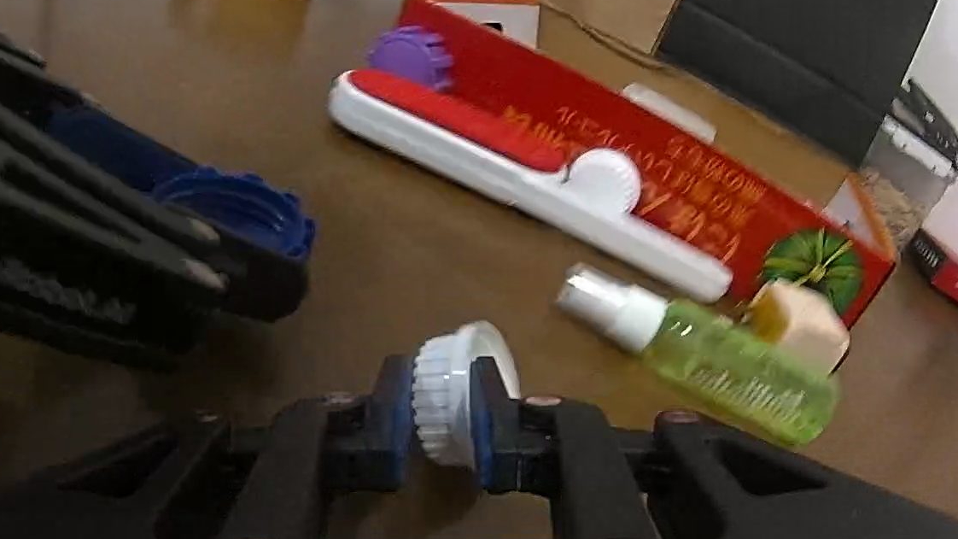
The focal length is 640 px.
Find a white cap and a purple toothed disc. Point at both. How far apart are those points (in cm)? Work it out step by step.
White cap: pixel (626, 312), depth ≈ 24.5 cm
Purple toothed disc: pixel (412, 53), depth ≈ 36.4 cm
Offset across the image ≈ 16.2 cm
Depth offset = 36.4 − 24.5 = 11.9 cm
Distance = √(offset across the image² + depth offset²) = √(16.2² + 11.9²) = 20.1 cm
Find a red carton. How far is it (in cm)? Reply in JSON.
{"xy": [702, 196], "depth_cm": 32.4}
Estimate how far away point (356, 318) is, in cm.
21.9
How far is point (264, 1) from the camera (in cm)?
51.9
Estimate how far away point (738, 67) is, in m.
0.606
